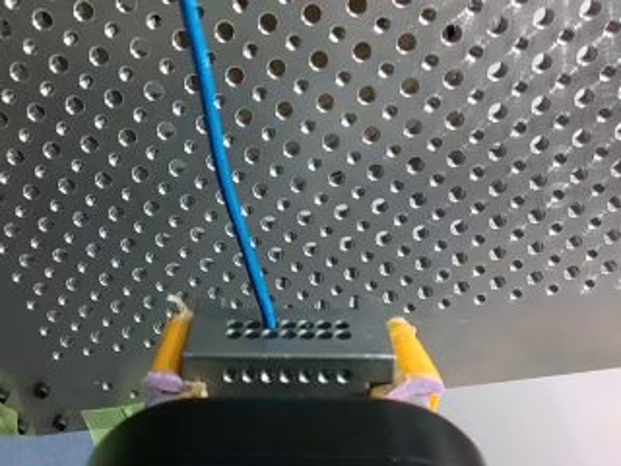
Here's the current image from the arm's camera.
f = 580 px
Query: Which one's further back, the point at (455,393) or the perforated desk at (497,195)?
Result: The point at (455,393)
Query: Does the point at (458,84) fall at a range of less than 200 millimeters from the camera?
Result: No
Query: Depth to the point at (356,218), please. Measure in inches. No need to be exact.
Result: ~12 inches
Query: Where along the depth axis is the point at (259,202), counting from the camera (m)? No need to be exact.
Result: ~0.31 meters
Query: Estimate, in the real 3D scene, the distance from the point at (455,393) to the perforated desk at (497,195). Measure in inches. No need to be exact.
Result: ~6 inches
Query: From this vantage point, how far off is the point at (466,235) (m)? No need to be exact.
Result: ~0.32 meters
